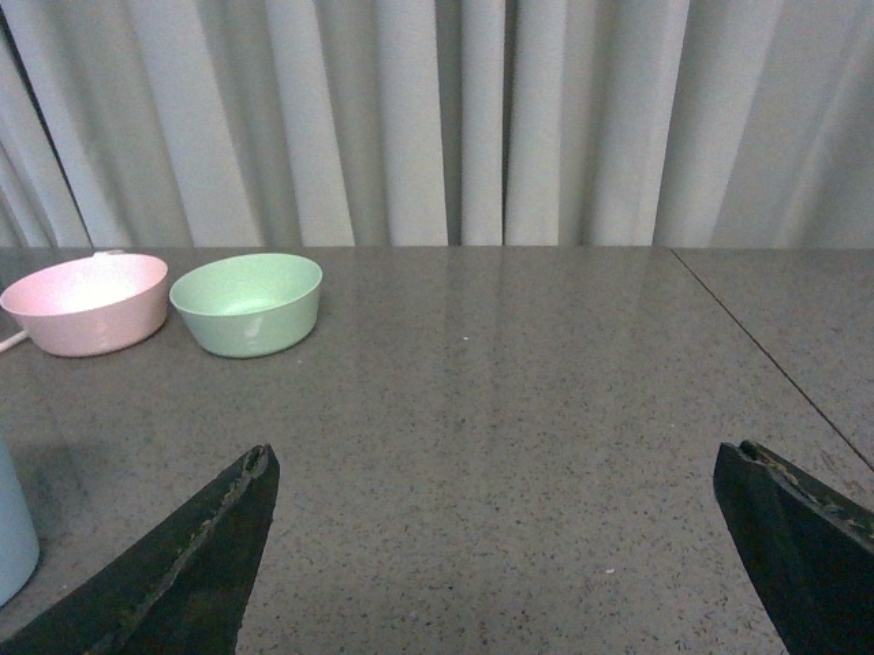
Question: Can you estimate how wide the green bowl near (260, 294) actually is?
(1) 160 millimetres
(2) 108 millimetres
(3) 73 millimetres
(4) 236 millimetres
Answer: (2) 108 millimetres

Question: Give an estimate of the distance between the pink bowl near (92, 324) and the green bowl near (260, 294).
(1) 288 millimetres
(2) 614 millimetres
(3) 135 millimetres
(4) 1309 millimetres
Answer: (3) 135 millimetres

